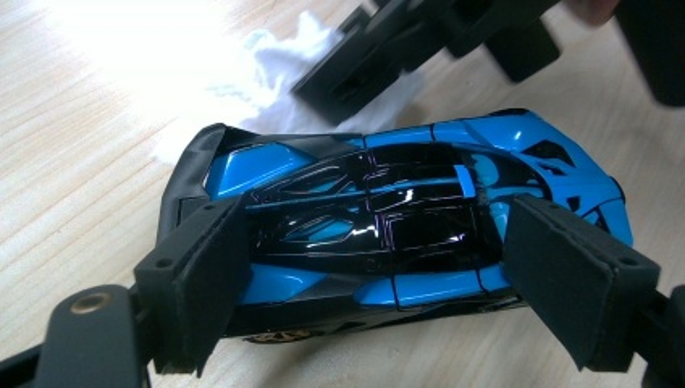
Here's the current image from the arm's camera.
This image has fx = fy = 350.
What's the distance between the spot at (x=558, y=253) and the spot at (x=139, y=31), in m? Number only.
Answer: 0.229
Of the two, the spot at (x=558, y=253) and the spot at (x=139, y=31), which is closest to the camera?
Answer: spot at (x=558, y=253)
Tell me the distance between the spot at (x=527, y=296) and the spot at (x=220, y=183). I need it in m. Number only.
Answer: 0.085
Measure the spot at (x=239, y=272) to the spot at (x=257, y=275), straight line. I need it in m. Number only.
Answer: 0.006
